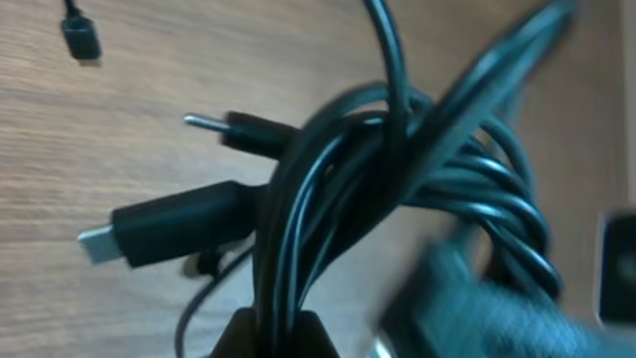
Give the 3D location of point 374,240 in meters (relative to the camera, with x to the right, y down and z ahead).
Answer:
(0.042, 0.047, 0.394)

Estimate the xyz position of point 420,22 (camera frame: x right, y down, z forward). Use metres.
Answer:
(0.087, -0.135, 0.436)

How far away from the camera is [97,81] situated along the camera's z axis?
0.256 m

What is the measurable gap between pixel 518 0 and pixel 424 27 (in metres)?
0.172

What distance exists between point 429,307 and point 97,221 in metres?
0.203

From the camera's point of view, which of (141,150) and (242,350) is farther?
(141,150)

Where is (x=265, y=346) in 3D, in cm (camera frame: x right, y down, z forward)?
(-0.9, 2.8, 8.5)

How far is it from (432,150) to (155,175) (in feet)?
0.683

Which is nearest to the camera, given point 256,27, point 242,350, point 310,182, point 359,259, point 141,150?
point 242,350

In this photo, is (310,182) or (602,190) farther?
(602,190)

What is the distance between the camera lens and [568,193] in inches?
24.05

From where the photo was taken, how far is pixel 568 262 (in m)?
0.606

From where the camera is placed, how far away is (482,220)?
0.114m

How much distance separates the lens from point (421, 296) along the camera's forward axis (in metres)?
0.108

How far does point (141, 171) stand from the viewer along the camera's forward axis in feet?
0.893

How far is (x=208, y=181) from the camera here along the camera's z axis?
11.78 inches

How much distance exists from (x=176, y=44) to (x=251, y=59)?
5.3 cm

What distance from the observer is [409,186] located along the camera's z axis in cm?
10.3

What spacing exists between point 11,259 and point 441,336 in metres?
0.211

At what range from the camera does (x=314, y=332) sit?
3.23 inches

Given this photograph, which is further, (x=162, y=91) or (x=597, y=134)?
(x=597, y=134)

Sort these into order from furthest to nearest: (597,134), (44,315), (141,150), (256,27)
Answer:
1. (597,134)
2. (256,27)
3. (141,150)
4. (44,315)
